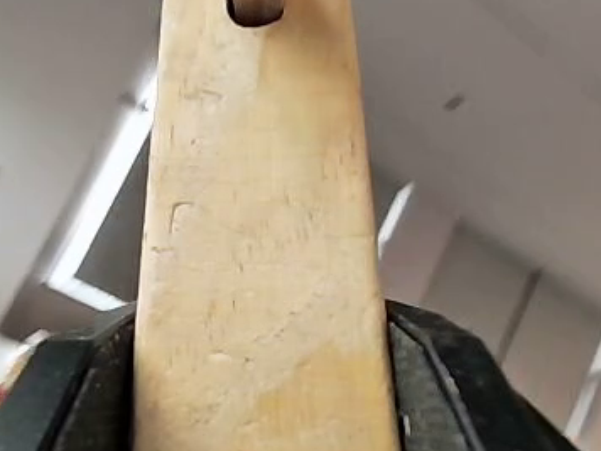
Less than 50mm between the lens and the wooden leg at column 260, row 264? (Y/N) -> N.
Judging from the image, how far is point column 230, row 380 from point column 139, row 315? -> 19mm.
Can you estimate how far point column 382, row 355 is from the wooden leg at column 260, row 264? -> 24mm.
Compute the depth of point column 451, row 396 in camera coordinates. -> 63mm.
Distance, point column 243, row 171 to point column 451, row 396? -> 50mm.
